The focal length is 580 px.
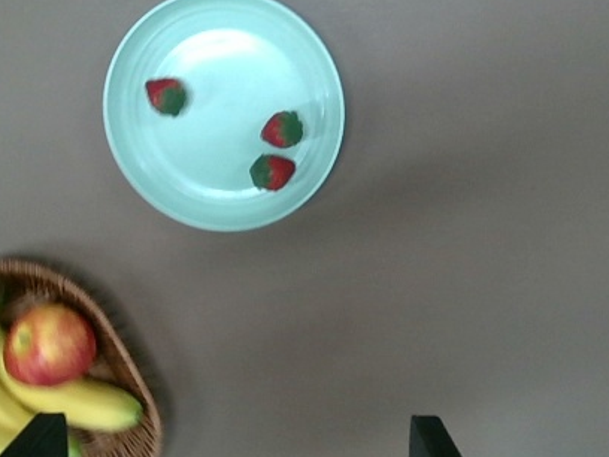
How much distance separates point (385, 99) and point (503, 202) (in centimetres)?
13.9

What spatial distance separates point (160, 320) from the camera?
1.828ft

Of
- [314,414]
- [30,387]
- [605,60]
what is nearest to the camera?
[605,60]

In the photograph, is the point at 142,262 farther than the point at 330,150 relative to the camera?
Yes

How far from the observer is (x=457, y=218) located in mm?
520

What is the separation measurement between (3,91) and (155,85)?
14.5 centimetres

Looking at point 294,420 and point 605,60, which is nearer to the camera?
point 605,60

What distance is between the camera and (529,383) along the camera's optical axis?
0.571 m

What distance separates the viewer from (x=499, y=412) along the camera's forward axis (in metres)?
0.582

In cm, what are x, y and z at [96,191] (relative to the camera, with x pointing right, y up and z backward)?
(-19.0, 3.3, -51.7)

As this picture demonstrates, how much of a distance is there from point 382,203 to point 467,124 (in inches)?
3.87

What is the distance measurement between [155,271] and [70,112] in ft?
0.533

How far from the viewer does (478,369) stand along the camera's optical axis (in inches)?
22.35

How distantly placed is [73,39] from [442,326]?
418mm

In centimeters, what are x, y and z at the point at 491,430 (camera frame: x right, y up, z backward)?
(18.6, -20.1, -59.0)

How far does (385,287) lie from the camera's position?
0.542m

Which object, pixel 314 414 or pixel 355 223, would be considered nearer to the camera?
pixel 355 223

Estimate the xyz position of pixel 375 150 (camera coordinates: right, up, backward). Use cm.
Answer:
(6.1, 6.8, -50.1)

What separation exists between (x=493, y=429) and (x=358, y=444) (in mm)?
134

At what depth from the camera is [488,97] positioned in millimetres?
485

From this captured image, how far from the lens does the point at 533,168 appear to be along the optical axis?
19.82 inches

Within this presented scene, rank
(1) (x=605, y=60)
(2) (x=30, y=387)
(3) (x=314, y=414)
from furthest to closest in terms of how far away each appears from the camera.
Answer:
(3) (x=314, y=414) → (2) (x=30, y=387) → (1) (x=605, y=60)

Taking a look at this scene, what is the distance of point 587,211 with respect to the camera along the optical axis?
51.5 cm
